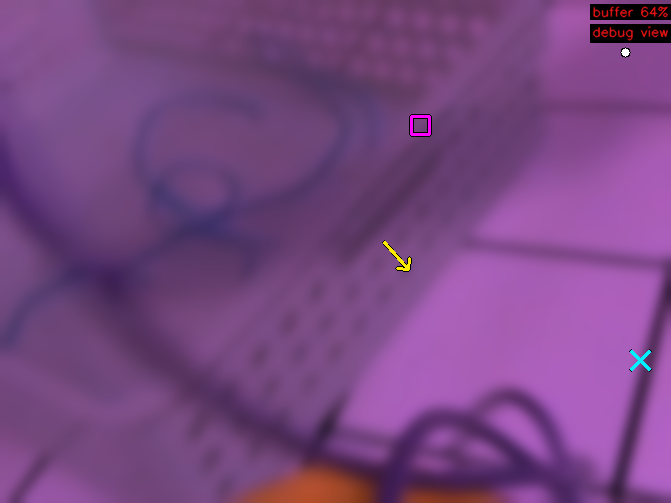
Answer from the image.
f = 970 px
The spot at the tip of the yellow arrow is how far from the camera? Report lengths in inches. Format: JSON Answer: {"result_in": 14.2}
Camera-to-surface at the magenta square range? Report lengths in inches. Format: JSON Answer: {"result_in": 12.7}
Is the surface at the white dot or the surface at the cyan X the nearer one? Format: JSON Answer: {"result": "surface at the cyan X"}
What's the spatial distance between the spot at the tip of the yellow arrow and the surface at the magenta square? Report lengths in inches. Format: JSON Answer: {"result_in": 2.4}
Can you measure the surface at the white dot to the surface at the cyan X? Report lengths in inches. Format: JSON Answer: {"result_in": 7.9}
